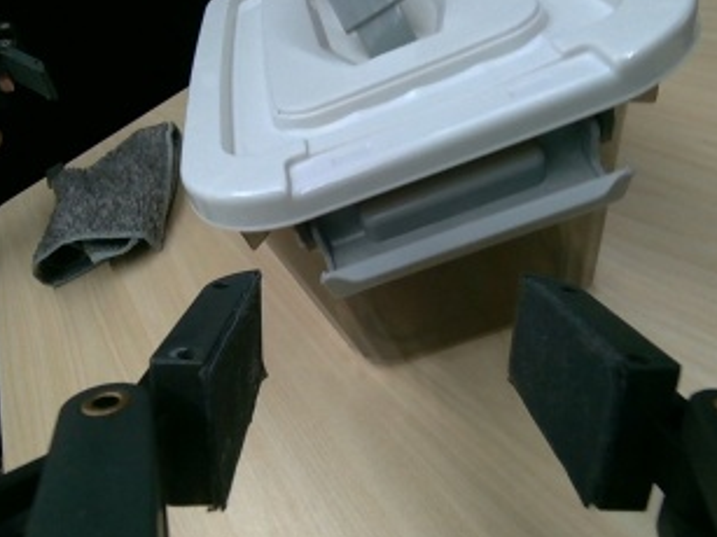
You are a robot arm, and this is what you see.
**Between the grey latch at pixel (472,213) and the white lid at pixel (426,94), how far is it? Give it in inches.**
About 1.6 in.

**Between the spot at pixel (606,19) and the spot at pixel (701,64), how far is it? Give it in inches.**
About 9.5 in.

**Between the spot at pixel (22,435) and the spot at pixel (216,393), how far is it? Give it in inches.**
About 12.0 in.

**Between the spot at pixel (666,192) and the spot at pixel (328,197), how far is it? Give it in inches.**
About 8.4 in.

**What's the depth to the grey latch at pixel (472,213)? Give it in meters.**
The grey latch at pixel (472,213) sits about 0.155 m away.

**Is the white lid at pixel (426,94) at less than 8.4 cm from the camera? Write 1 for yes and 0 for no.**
0

